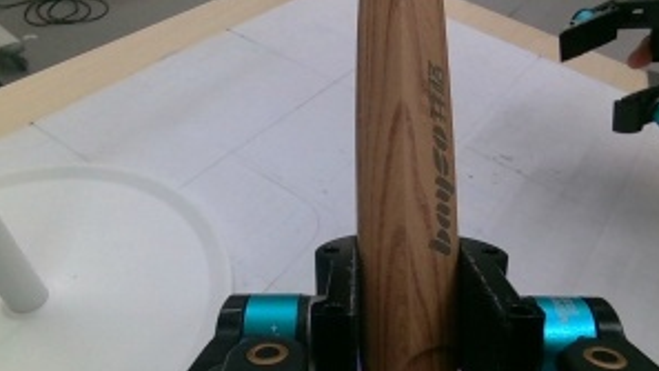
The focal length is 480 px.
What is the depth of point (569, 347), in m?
0.071
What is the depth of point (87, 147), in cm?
34.1
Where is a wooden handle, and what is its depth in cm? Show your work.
Pixel: (407, 201)
Opposite edges: (358, 207), (455, 207)
Size in the image = 455 − 358 = 97 px
Actual size ≈ 2.0 cm
Depth = focal length × actual size / size in the image = 480 × 2.0 / 97 = 9.9 cm
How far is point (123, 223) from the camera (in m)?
0.290
